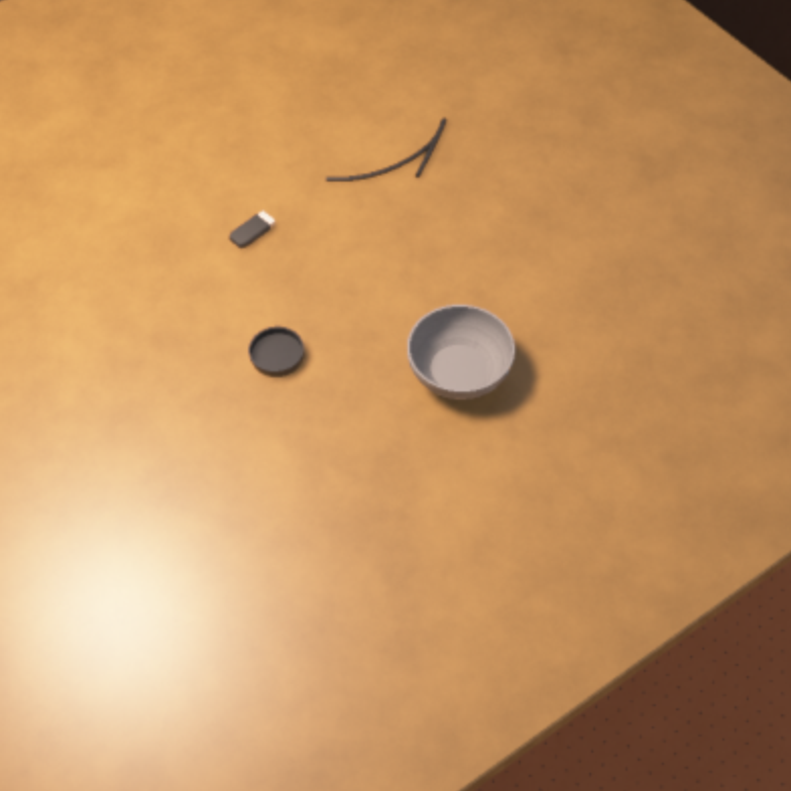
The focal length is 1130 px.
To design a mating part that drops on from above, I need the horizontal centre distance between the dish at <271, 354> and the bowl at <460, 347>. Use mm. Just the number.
180

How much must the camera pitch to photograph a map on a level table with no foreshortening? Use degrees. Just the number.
34

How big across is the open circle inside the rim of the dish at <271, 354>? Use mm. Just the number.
51

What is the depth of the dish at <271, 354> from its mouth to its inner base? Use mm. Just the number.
10

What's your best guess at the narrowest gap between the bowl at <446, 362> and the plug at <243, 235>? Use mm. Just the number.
217

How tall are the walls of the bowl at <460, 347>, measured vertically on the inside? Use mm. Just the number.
34

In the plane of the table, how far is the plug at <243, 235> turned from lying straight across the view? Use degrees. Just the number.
45

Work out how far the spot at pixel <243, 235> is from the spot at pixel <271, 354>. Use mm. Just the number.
154

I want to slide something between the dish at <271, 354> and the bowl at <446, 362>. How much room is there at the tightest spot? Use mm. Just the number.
104

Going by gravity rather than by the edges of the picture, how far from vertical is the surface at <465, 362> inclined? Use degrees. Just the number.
90

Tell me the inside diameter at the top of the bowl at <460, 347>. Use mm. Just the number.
98

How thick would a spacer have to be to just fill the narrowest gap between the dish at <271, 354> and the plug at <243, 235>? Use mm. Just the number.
118

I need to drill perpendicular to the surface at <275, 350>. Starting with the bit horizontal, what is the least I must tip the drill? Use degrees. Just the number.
90

